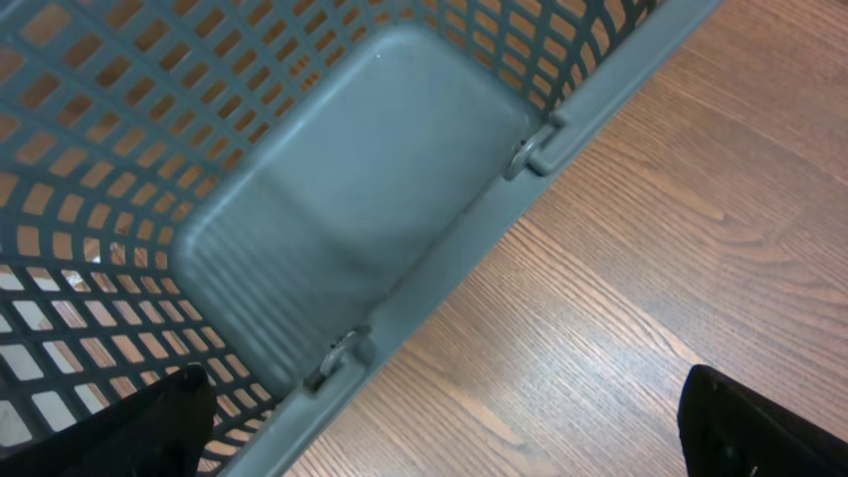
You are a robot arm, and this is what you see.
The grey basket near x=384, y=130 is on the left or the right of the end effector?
left

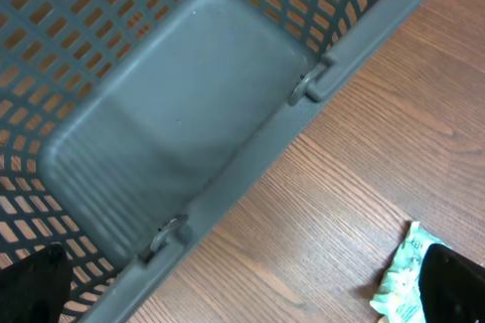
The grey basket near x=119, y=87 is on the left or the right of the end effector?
left

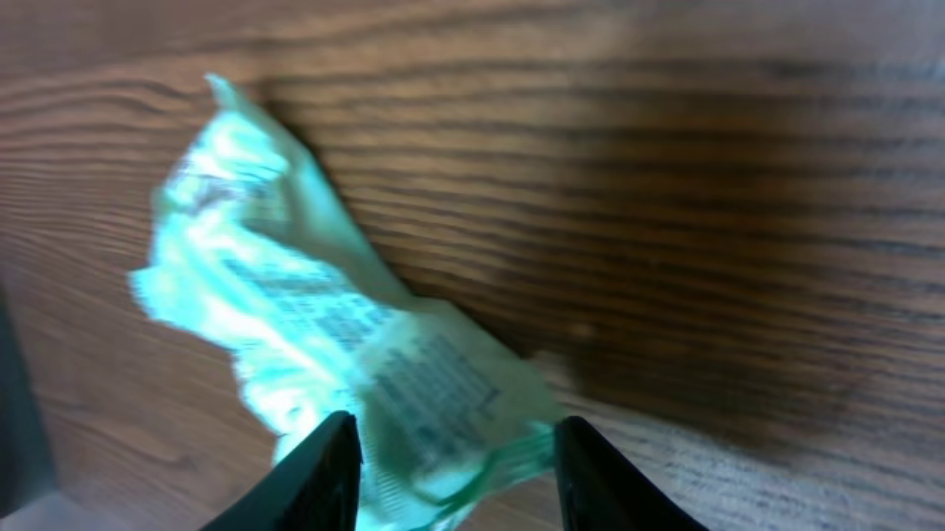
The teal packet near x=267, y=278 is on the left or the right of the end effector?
left

